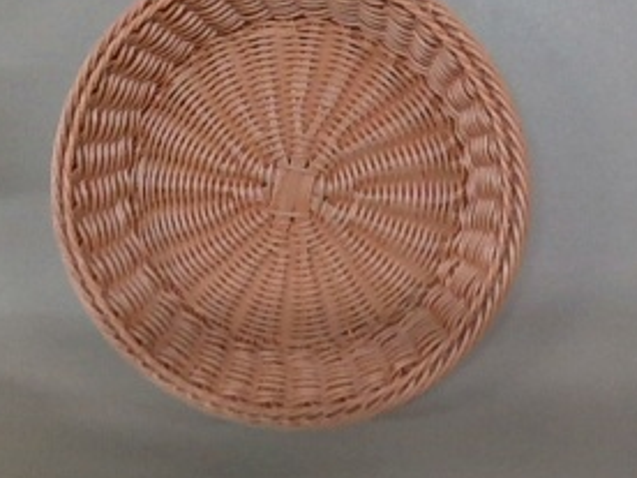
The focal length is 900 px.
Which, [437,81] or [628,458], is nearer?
[437,81]

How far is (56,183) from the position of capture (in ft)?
1.827

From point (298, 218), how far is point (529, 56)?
0.183 meters

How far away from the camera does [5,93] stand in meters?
0.609

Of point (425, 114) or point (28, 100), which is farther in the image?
point (28, 100)

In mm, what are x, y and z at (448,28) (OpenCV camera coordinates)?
(77, -124, 523)

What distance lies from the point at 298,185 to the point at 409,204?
73mm

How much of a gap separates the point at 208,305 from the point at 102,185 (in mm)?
104

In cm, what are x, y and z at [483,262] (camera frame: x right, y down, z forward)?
(10.3, 1.4, 55.3)

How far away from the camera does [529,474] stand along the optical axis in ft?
2.010

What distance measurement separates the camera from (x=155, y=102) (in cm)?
58.3

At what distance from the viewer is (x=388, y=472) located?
2.040ft

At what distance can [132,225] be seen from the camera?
596mm

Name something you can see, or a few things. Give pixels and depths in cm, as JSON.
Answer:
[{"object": "basket", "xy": [287, 190], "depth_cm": 58.9}]

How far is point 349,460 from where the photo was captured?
0.623m

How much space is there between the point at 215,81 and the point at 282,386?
7.91 inches

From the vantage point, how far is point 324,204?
58.8 centimetres
